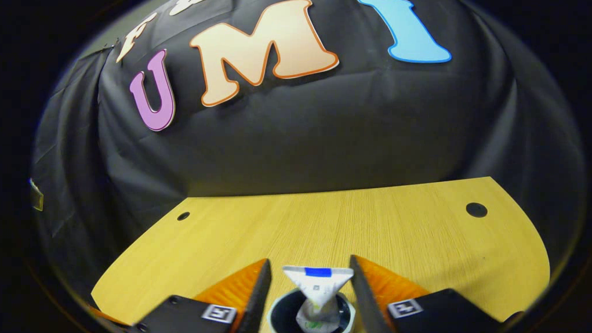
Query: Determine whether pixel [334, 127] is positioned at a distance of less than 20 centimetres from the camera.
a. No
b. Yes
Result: a
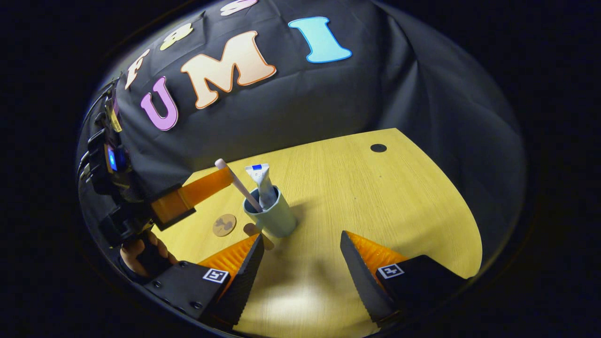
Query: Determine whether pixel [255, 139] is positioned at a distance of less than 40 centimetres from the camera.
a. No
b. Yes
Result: a
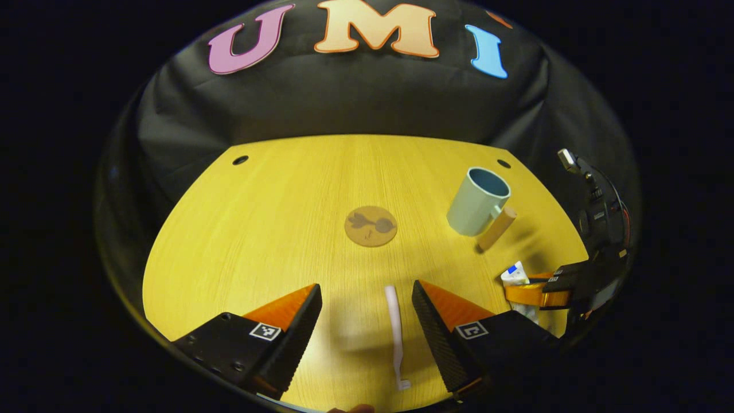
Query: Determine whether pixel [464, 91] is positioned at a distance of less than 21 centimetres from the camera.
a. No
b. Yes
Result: a
